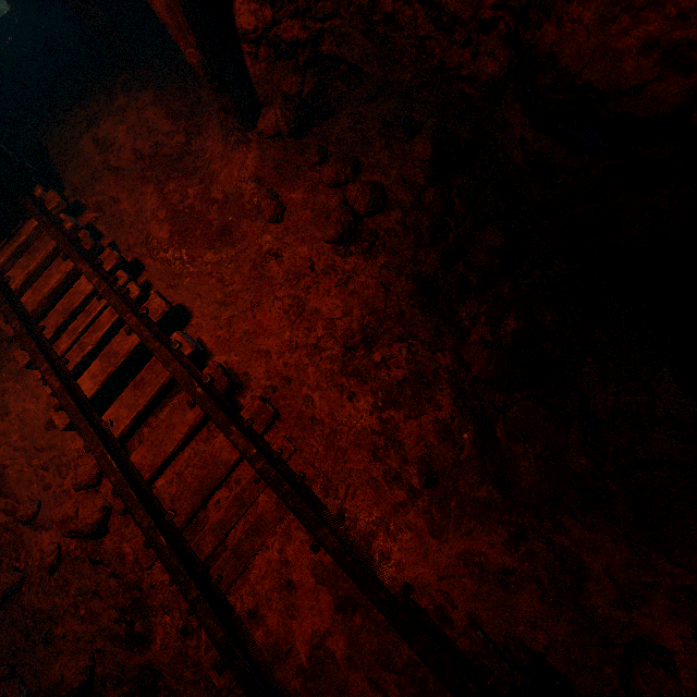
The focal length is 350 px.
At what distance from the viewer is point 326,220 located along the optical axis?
8.45ft

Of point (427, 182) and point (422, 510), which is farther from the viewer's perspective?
point (427, 182)

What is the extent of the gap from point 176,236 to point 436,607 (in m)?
3.20

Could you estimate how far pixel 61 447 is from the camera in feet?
8.94

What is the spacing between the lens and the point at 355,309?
2316 millimetres

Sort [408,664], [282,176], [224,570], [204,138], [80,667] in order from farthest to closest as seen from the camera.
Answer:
[204,138] > [282,176] > [80,667] > [224,570] > [408,664]

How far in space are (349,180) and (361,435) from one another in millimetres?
1802

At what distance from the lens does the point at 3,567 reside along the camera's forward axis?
2.60 m

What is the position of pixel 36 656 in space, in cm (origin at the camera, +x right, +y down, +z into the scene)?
(-201, 198, 225)

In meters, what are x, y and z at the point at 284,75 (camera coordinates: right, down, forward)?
(-0.49, -2.08, 2.66)

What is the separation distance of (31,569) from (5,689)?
0.66 meters

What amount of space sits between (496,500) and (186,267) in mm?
2788

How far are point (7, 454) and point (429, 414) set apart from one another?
3381 millimetres

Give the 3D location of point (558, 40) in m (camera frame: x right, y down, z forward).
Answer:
(0.95, -1.39, 1.58)

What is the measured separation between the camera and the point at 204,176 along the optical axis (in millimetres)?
3193

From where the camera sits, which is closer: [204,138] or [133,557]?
[133,557]

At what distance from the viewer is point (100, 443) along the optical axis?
2.26 m

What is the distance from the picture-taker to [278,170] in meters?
2.84

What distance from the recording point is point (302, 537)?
1840mm

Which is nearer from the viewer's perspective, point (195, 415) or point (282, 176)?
point (195, 415)

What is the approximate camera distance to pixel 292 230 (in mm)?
2662

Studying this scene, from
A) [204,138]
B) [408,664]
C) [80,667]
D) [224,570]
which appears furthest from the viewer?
[204,138]

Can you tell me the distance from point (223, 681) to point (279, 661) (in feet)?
1.12
